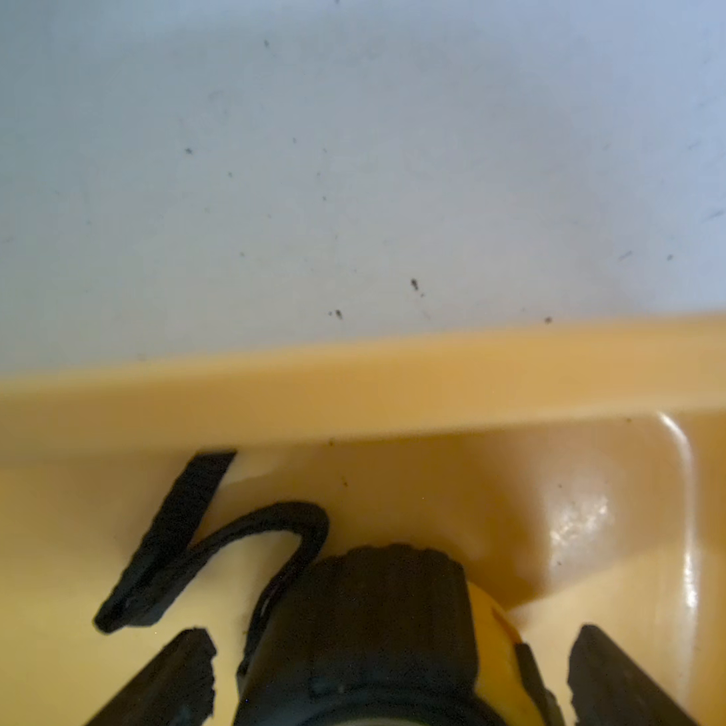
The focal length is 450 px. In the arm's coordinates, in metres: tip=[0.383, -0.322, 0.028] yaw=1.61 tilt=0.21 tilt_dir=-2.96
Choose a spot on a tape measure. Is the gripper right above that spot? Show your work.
Tape measure: pixel (383, 679)
Spot straight below the gripper: (392, 648)
Error right in the picture ≈ 0.000 m
Error up in the picture ≈ 0.014 m (measured in the arm's xy plane; from this camera angle, the point appears below the landing spot)
Picture right, in the arm's axes = (cos(yaw), sin(yaw)) = (cos(1.61), sin(1.61)) = (-0.039, 0.999)
Picture up, in the arm's axes = (-sin(yaw), cos(yaw)) = (-0.999, -0.039)
Move = error right × picture right + error up × picture up = 0.000 × (-0.039, 0.999) + 0.014 × (-0.999, -0.039) = (-0.014, -0.001) m
Goal = tip + move = (0.383, -0.322) + (-0.014, -0.001) = (0.369, -0.323) m
Distance to move = √((-0.014)² + (-0.001)²) = 0.014 m
Lined up (within 0.02 m)? 0.014 < 0.02, so yes
